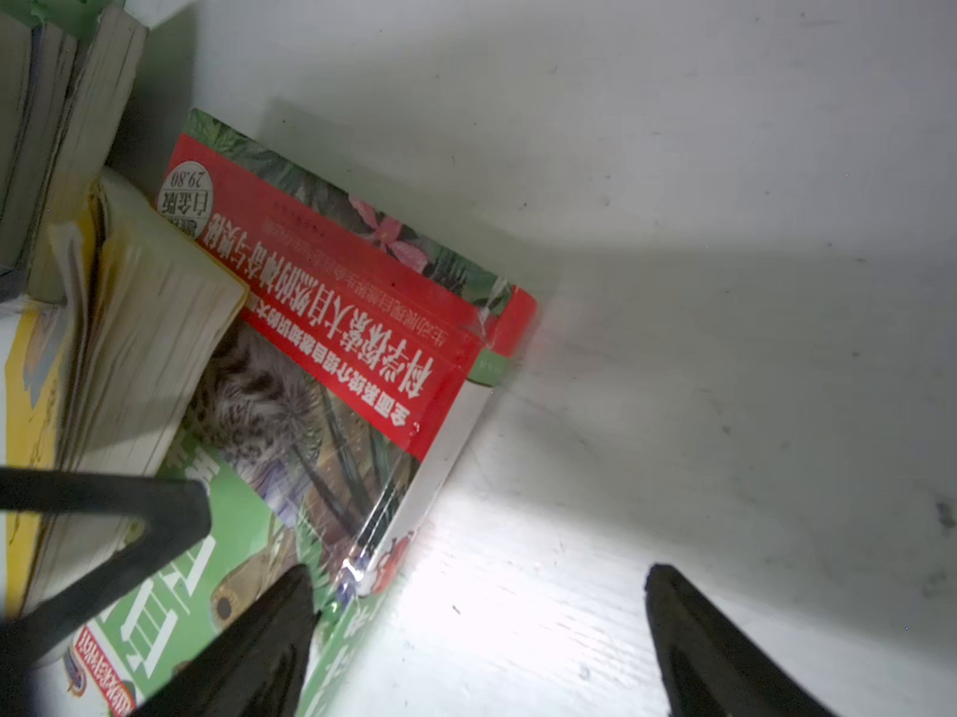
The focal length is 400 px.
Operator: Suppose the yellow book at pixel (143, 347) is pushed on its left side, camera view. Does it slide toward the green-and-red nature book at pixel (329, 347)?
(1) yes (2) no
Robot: 1
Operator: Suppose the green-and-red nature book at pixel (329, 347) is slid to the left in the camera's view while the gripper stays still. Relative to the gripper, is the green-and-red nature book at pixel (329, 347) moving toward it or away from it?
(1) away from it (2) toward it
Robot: 1
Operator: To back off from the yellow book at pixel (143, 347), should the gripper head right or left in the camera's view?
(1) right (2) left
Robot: 1
